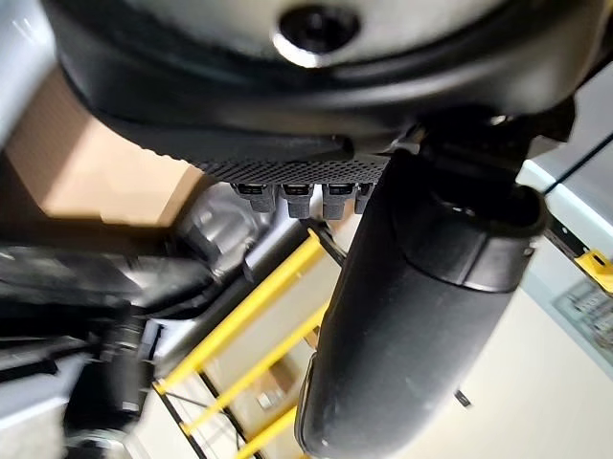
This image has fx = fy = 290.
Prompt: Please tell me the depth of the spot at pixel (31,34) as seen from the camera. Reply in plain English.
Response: In camera coordinates, the spot at pixel (31,34) has a depth of 20.2 centimetres.

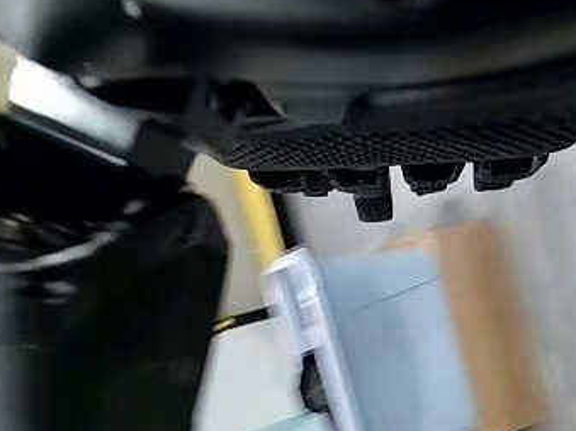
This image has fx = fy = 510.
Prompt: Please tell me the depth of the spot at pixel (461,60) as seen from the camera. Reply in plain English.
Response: In camera coordinates, the spot at pixel (461,60) has a depth of 7.3 centimetres.

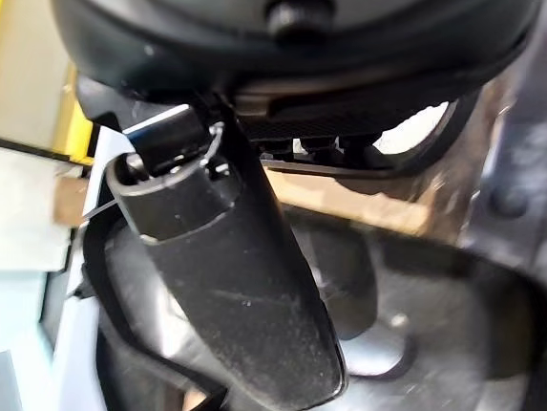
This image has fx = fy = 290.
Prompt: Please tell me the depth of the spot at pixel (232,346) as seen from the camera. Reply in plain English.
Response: In camera coordinates, the spot at pixel (232,346) has a depth of 7.2 centimetres.

